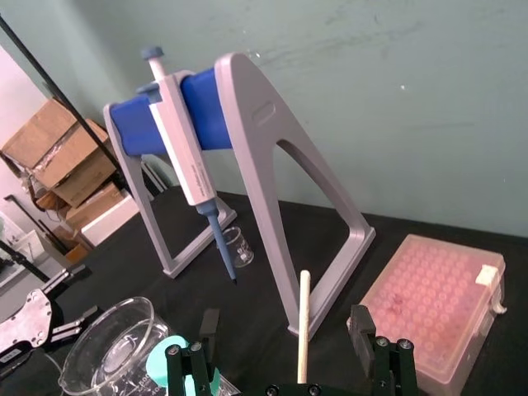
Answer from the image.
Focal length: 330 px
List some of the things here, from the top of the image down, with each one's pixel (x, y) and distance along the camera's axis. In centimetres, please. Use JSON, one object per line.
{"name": "gray blue pipette stand", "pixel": [256, 119], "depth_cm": 26.7}
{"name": "brown cardboard box", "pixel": [45, 128], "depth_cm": 159.0}
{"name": "brown cardboard box", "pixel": [77, 144], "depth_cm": 165.1}
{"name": "brown cardboard box", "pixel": [90, 174], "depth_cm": 173.3}
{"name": "brown cardboard box", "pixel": [108, 196], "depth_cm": 172.0}
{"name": "small clear glass cup", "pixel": [240, 252], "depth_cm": 47.7}
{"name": "brown cardboard box", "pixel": [77, 253], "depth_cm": 203.5}
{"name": "pink pipette tip box", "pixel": [444, 298], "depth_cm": 25.7}
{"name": "glass beaker", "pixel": [109, 358], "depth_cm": 31.3}
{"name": "teal plastic object", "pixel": [156, 364], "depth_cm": 23.9}

